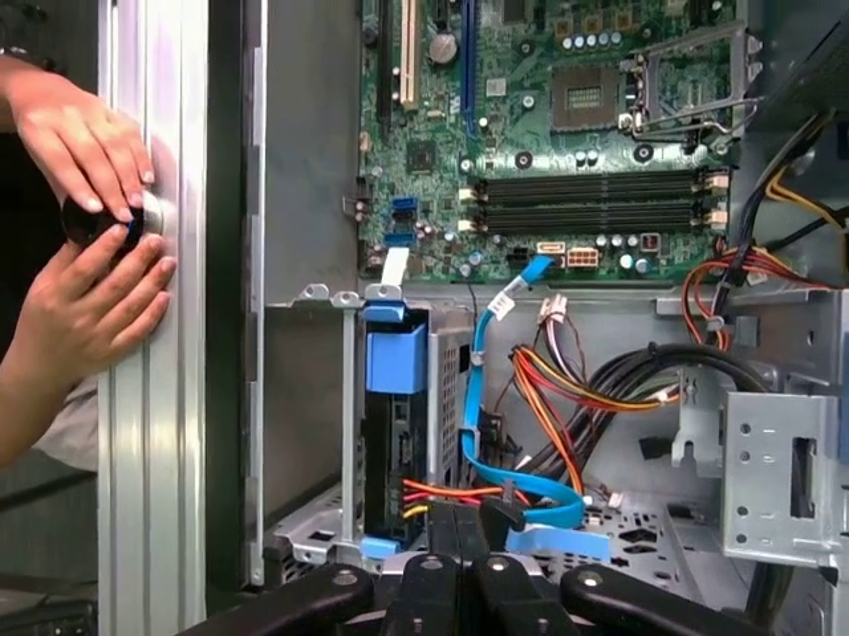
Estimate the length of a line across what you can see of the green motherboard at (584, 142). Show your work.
Real span ≈ 22.8 cm
Opposite edges: (360, 142), (707, 142)
Span in the image = 707 - 360 = 347 px
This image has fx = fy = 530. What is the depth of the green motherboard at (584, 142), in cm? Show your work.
Depth = focal length · real span / span in the image = 530 · 22.8 / 347 = 34.8 cm
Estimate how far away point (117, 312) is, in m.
0.441
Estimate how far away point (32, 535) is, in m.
1.570
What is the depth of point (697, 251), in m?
0.321
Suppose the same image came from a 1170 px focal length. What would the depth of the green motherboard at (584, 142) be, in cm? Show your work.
Depth = focal length · real span / span in the image = 1170 · 22.8 / 347 = 76.9 cm
